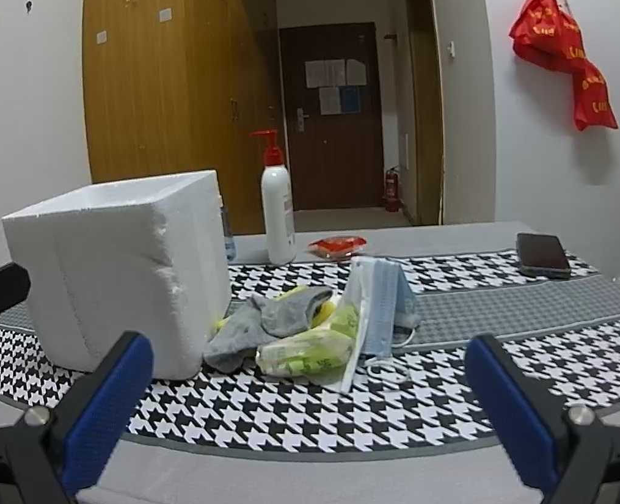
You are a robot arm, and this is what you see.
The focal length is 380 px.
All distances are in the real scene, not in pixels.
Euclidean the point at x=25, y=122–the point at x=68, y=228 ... 54.1in
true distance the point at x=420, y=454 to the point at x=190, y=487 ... 5.9in
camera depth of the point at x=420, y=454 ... 8.4in
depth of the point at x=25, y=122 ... 44.1in
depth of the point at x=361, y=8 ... 133.2in
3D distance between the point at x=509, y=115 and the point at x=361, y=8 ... 117.2in
